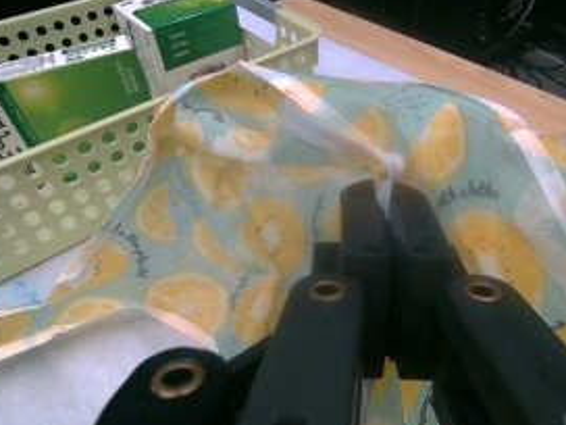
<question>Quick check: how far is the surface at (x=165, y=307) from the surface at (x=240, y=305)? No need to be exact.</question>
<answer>Approximately 5 centimetres.</answer>
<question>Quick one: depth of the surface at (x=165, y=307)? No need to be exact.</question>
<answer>Close to 26 centimetres.</answer>
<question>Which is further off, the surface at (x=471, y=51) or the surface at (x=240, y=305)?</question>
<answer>The surface at (x=471, y=51), I'd say.</answer>
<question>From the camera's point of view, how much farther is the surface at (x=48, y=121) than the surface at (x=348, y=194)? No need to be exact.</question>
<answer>That's about 22 centimetres.</answer>
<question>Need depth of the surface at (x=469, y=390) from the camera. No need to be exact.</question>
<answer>Estimated at 6 centimetres.</answer>
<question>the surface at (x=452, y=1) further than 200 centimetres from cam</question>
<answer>No.</answer>
